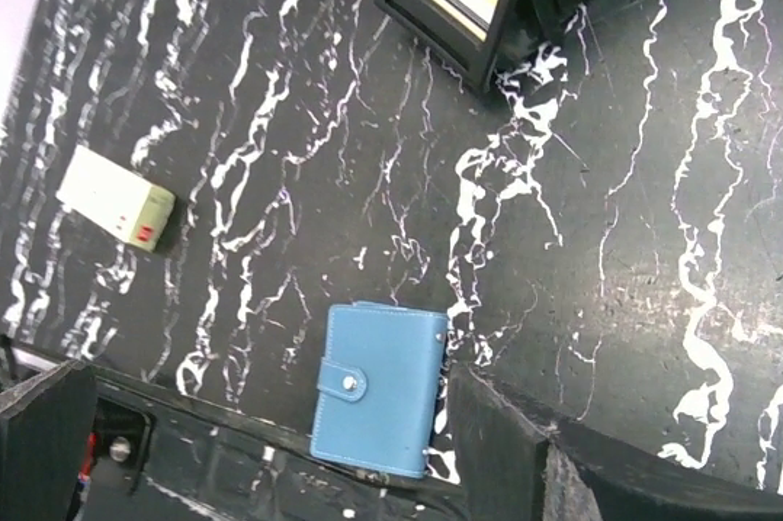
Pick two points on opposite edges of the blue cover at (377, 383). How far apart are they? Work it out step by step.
Actual span ~ 10.5 cm
Edge pixels: (364, 468), (390, 306)
Apparent span = sqrt((390 - 364)**2 + (468 - 306)**2) = 164 px
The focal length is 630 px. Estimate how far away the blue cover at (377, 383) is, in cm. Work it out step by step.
Distance = focal length * actual span / apparent span = 630 * 10.5 / 164 = 40.3 cm
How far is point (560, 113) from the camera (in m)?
0.394
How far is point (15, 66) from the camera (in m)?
0.743
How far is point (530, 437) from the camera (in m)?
0.098
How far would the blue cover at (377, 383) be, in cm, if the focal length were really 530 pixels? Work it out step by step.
Distance = focal length * actual span / apparent span = 530 * 10.5 / 164 = 33.9 cm
